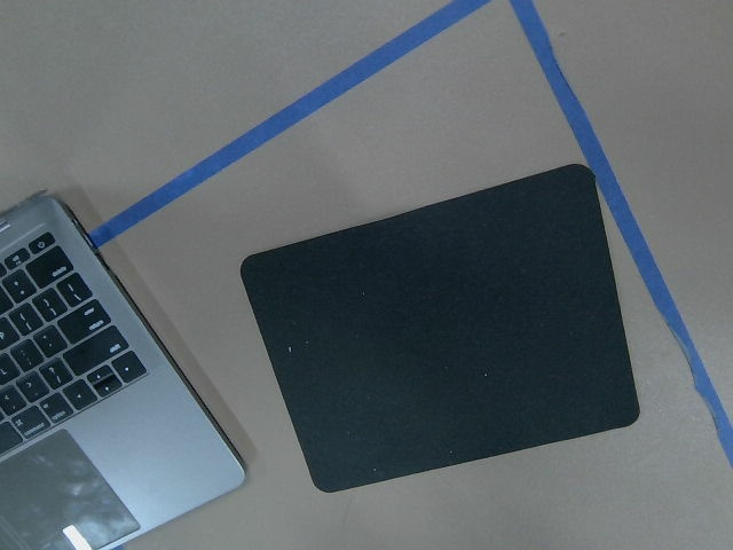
Q: How much is the distance from the laptop at (80, 401) to point (307, 156)?
A: around 8.3 inches
Q: From this vantage point, how far off is the laptop at (80, 401)?
A: around 13.1 inches
Q: How far away from the viewer does the black mat at (447, 327) sit?
A: around 12.4 inches
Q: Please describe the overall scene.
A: A plain, greyish-brown surface is seen from above, with strips of blue tape running across it. A dark rectangular mat with rounded corners lies near the centre, and part of an open grey laptop with black keys is visible at the left.
Q: how far apart the black mat at (447, 327) and point (167, 323)
A: around 6.7 inches
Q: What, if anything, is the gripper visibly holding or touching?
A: Nothing visible
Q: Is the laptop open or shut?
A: The laptop is open, with its keyboard exposed.
